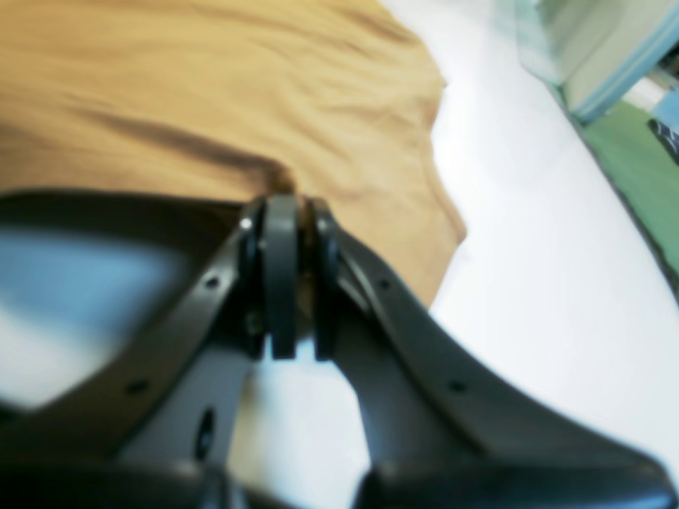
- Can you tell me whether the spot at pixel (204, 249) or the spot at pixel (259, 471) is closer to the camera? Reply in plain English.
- The nearer to the camera, of the spot at pixel (204, 249) and the spot at pixel (259, 471), is the spot at pixel (259, 471).
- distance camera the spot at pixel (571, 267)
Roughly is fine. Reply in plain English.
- The range from the camera to the spot at pixel (571, 267) is 11in.
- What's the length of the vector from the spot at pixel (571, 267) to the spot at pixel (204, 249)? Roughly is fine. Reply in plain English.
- Between the spot at pixel (571, 267) and the spot at pixel (204, 249), the distance is 10in.
